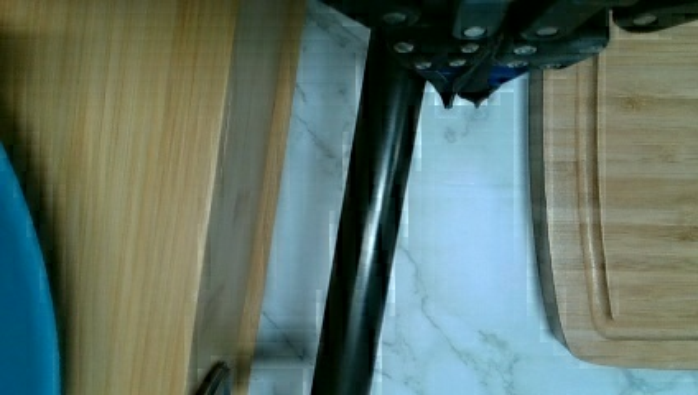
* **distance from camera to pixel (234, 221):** 0.165 m
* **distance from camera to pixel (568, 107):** 0.229 m
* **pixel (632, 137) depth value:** 0.231 m
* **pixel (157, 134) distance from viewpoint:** 0.128 m
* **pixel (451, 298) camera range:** 0.251 m
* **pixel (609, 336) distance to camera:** 0.239 m
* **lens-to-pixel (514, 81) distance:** 0.241 m
